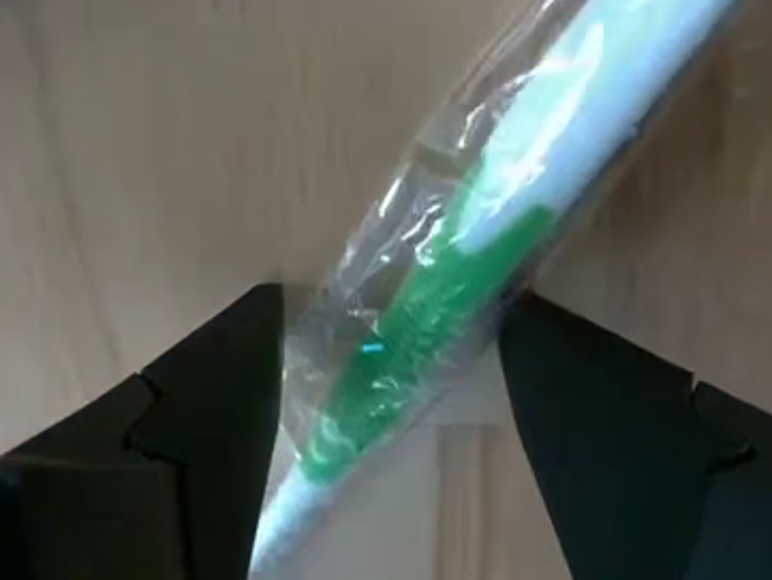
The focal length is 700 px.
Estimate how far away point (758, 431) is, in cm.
6.3
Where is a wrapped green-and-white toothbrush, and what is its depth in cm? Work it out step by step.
Position in the image: (544, 185)
Opposite edges: (439, 109), (574, 210)
Span in pixels = √((574 - 439)² + (210 - 109)²) = 169 px
Physical span ≈ 2.0 cm
Depth = focal length · physical span / span in pixels = 700 · 2.0 / 169 = 8.3 cm
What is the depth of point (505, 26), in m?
0.079
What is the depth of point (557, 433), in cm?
8.6
